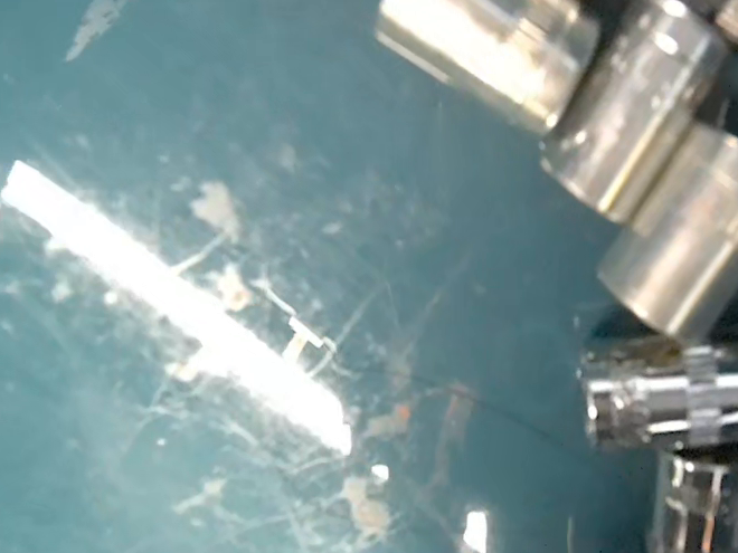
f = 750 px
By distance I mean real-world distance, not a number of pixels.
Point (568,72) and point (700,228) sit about 0.021 m from each other.
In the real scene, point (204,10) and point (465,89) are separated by 0.029 m, point to point.
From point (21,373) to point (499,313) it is 0.062 m.
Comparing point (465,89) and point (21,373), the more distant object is point (21,373).
